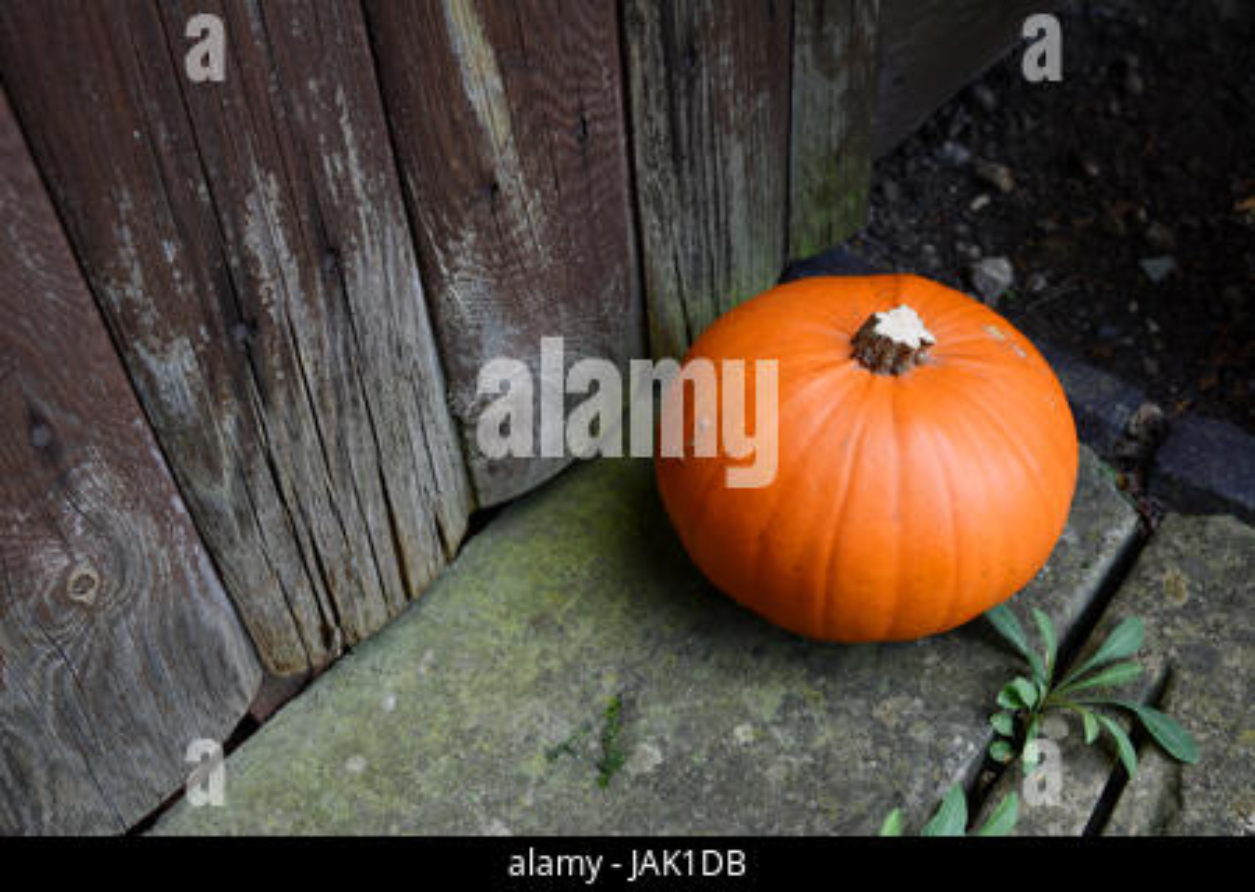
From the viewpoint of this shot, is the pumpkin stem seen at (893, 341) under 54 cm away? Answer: Nope.
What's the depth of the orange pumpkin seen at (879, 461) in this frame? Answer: 94.4 cm.
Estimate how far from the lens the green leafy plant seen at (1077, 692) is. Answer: 102.5 cm.
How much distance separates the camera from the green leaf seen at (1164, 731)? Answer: 98.8 cm.
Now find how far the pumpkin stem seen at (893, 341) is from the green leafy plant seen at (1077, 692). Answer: 25.1 cm.
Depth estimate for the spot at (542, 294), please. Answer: 103.0 cm.
